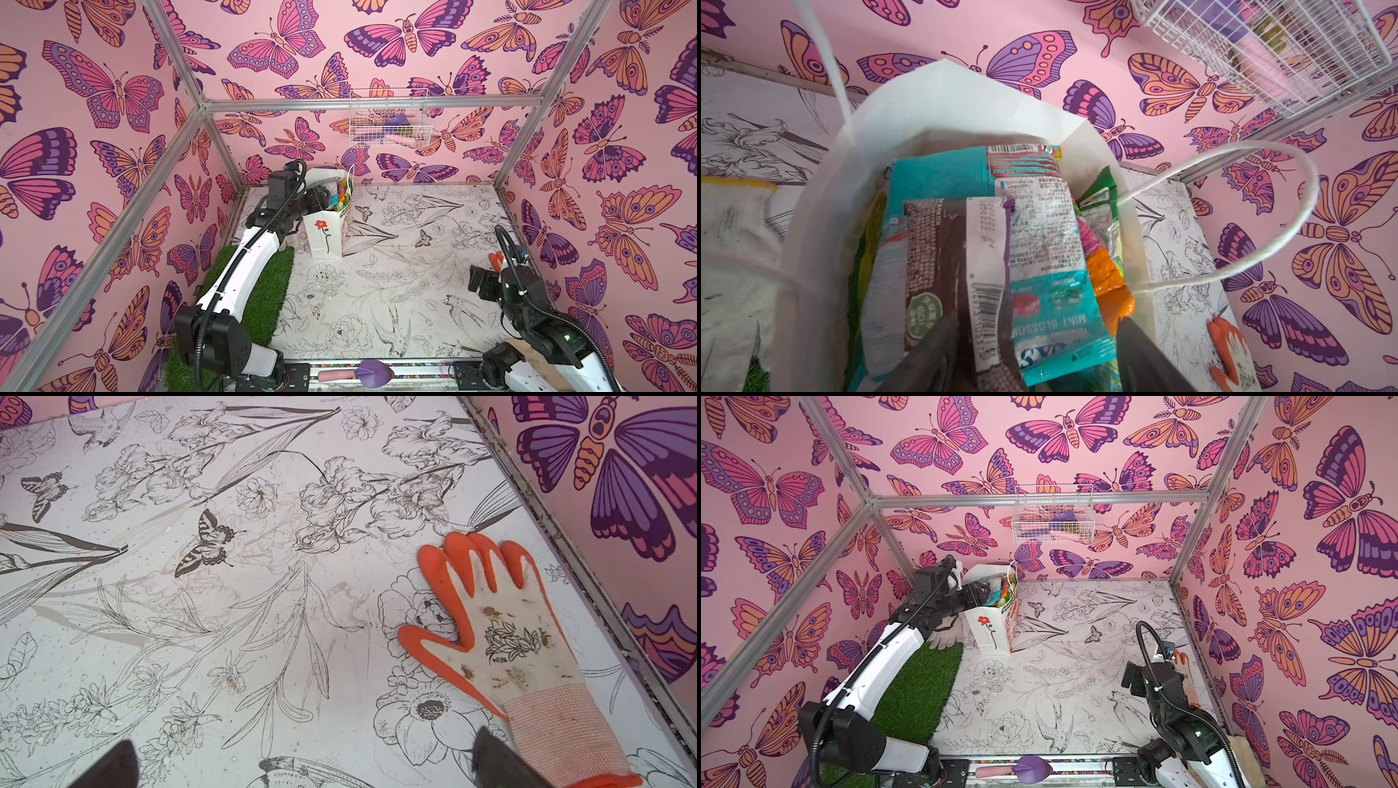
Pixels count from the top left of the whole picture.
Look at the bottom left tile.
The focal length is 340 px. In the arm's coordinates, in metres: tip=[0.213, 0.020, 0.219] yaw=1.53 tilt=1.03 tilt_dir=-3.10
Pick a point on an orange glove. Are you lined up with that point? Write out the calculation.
Orange glove: at (506, 625)
Going straight down, the gripper lands at: (338, 778)
Offset right in the image ≈ 0.155 m
Offset up in the image ≈ 0.106 m
Image right, in the arm's axes = (cos(yaw), sin(yaw)) = (cos(1.53), sin(1.53)) = (0.041, 0.999)
Image up, in the arm's axes = (-sin(yaw), cos(yaw)) = (-0.999, 0.041)
Move = offset right × image right + offset up × image up = 0.155 × (0.041, 0.999) + 0.106 × (-0.999, 0.041) = (-0.100, 0.159) m
Goal = tip + move = (0.213, 0.020) + (-0.100, 0.159) = (0.113, 0.179) m
Distance to move = √((-0.100)² + 0.159²) = 0.188 m
Lined up (within 0.02 m)? 0.188 ≥ 0.02, so no
